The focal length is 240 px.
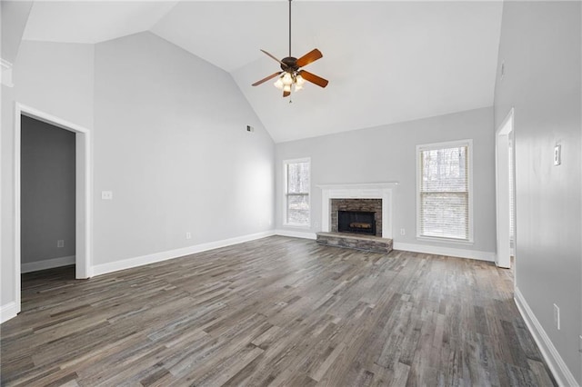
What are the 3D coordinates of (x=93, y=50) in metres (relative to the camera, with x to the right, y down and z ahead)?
(-2.91, -2.11, 3.48)

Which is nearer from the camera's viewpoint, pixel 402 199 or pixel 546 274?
pixel 546 274

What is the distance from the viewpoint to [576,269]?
53.4 inches

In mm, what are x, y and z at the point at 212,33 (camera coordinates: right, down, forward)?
(-1401, -2858, 4203)

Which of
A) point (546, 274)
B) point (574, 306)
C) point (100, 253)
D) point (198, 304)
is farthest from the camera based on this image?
point (100, 253)

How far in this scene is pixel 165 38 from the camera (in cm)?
436

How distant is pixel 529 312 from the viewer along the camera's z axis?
2154 millimetres

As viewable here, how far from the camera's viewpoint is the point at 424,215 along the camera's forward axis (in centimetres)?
498

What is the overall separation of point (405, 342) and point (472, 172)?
392cm

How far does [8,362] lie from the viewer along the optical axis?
1.68m

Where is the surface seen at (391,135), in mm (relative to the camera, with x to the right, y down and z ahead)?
(2265, -1302, 5320)

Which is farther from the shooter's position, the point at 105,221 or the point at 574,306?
the point at 105,221

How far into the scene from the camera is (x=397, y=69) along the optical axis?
4.25 meters

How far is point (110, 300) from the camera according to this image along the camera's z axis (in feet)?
8.96

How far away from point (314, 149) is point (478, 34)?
3.89 meters

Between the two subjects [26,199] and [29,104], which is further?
[26,199]

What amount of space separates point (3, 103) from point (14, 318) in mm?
2091

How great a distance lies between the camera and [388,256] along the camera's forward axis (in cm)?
464

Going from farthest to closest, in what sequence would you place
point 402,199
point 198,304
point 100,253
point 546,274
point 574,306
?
point 402,199 > point 100,253 > point 198,304 > point 546,274 > point 574,306

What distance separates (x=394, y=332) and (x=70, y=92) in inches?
189

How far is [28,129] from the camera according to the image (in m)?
3.88

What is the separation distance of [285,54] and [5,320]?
206 inches

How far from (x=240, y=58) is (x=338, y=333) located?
17.2ft
